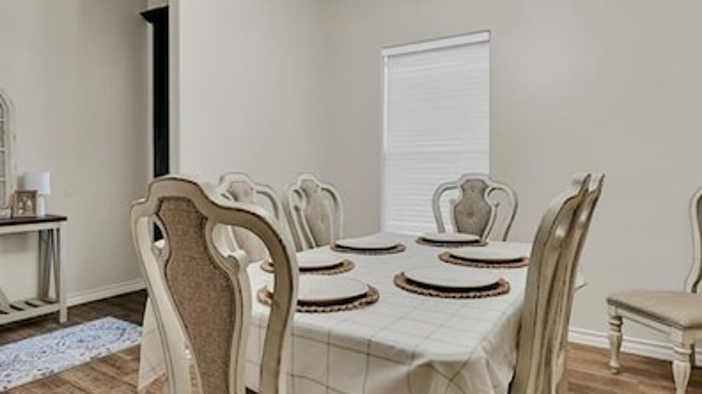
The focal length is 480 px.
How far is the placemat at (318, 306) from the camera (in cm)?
138.3
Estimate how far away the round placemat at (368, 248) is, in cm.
229.1
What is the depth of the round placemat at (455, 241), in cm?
243.8
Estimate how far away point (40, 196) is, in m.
3.56
